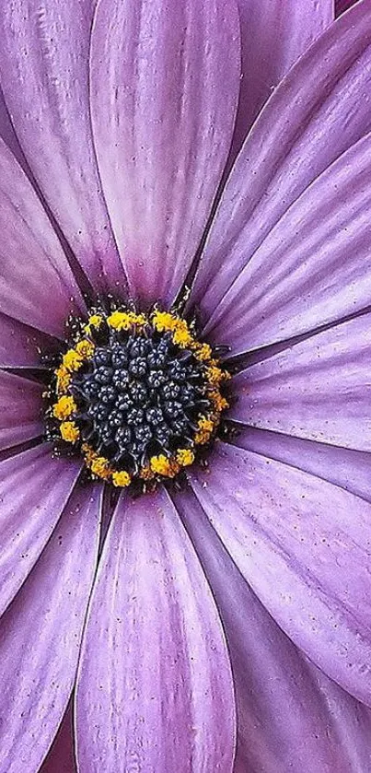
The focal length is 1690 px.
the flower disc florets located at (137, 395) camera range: 12.4 cm.
